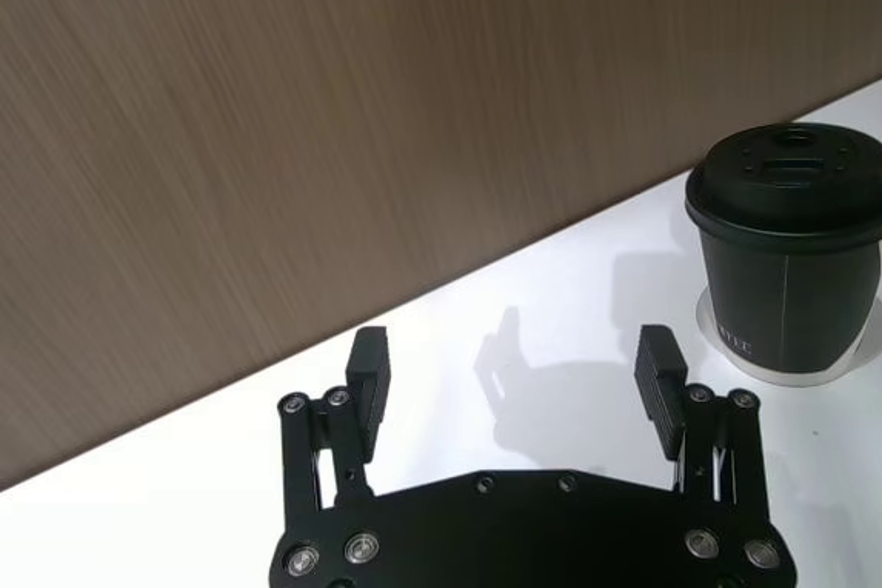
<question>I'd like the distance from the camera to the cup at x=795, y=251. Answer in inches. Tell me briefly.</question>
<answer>In this image, the depth of the cup at x=795, y=251 is roughly 9.1 inches.</answer>
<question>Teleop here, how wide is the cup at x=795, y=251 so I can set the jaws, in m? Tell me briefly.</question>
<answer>The cup at x=795, y=251 measures 0.086 metres across.</answer>
